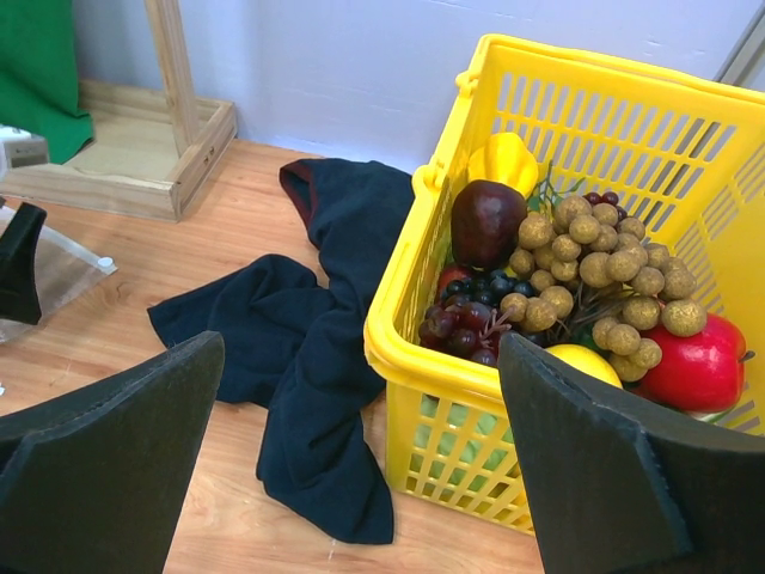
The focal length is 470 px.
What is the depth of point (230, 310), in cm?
46.6
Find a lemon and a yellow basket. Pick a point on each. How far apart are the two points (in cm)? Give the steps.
Lemon: at (577, 355), depth ≈ 34.4 cm
Yellow basket: at (673, 140), depth ≈ 51.8 cm
Gap in the image plane ≈ 28.3 cm
Depth gap = 51.8 − 34.4 = 17.4 cm
Total distance = √(gap in the image plane² + depth gap²) = √(28.3² + 17.4²) = 33.2 cm
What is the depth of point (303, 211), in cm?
63.3
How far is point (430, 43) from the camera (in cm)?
61.8
